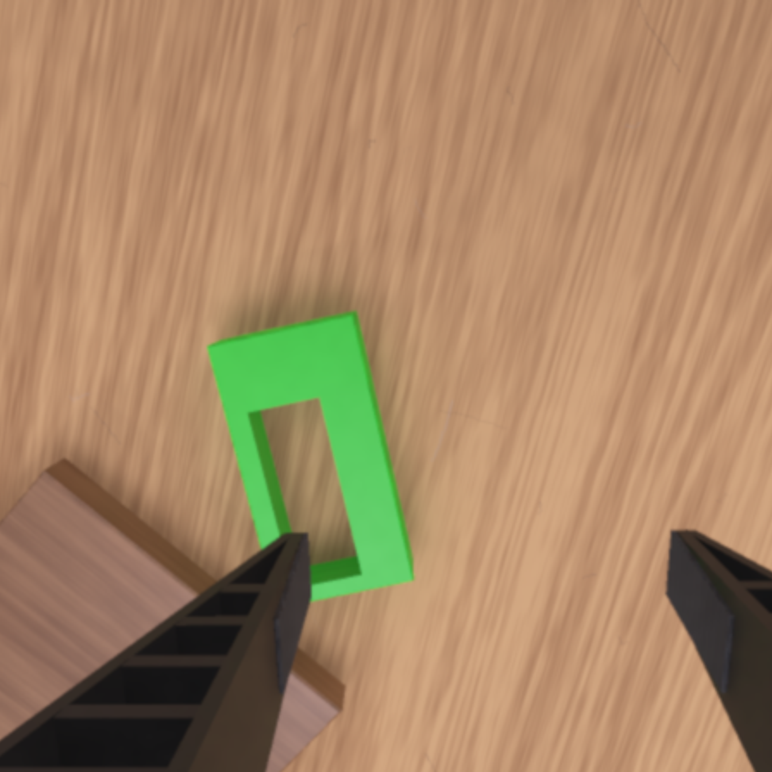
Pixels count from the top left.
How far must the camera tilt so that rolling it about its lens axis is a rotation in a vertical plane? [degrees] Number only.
80
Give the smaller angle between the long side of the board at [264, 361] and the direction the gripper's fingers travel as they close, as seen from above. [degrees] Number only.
79
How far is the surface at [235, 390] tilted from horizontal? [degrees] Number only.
0
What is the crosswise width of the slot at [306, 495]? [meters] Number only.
0.022
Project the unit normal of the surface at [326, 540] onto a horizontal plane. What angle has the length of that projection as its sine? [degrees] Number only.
0
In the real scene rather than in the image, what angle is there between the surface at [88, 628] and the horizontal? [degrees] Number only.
0
